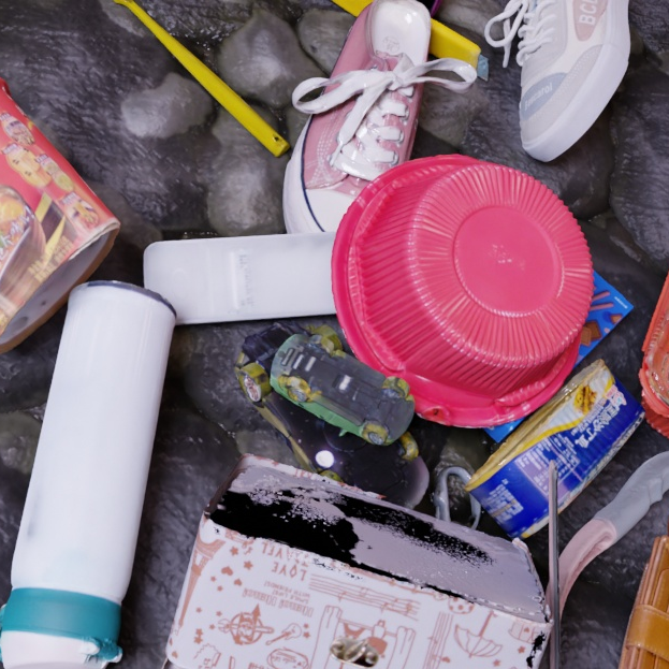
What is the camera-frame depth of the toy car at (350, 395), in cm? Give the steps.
Edges: (275, 353), (409, 425)
Real size across the view: about 9.3 cm
Size in the image = sqrt((409 - 275)^2 + (425 - 353)^2) = 152 px
Focal length: about 990 px
Depth = focal length * real size / size in the image = 990 * 9.3 / 152 = 60.6 cm
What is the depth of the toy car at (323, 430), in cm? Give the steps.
Edges: (261, 329), (414, 507)
Real size across the view: about 15.1 cm
Size in the image = sqrt((414 - 261)^2 + (507 - 329)^2) = 235 px
Depth = focal length * real size / size in the image = 990 * 15.1 / 235 = 63.6 cm
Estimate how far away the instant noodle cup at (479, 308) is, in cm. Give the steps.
Edges: (461, 154), (461, 427)
Real size across the view: about 17.8 cm
Size in the image = 427 - 154 = 273 px
Depth = focal length * real size / size in the image = 990 * 17.8 / 273 = 64.5 cm
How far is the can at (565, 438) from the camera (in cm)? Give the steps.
Edges: (489, 515), (626, 391)
Real size across the view: about 12.4 cm
Size in the image = sqrt((626 - 489)^2 + (515 - 391)^2) = 185 px
Depth = focal length * real size / size in the image = 990 * 12.4 / 185 = 66.4 cm
